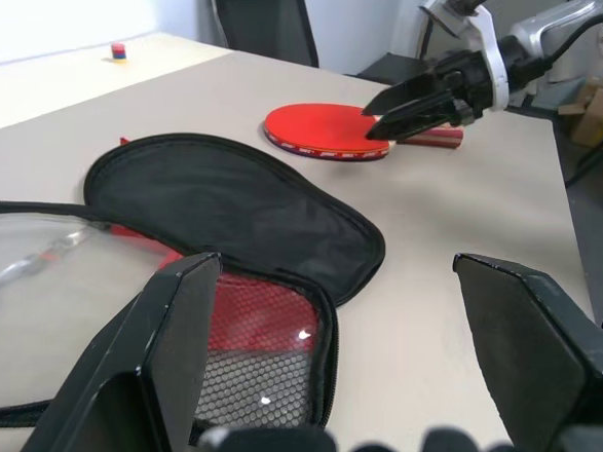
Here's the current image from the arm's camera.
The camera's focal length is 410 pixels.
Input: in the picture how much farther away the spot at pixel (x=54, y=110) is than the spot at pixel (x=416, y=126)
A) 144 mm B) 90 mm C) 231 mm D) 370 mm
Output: A) 144 mm
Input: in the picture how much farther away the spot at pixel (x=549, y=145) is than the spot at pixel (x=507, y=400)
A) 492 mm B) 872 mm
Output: A) 492 mm
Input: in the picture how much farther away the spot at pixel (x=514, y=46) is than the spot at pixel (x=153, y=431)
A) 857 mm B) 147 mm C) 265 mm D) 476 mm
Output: C) 265 mm
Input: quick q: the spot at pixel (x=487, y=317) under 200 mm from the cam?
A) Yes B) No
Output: A) Yes
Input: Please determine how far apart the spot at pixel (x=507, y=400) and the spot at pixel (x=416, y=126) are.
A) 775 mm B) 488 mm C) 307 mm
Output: C) 307 mm
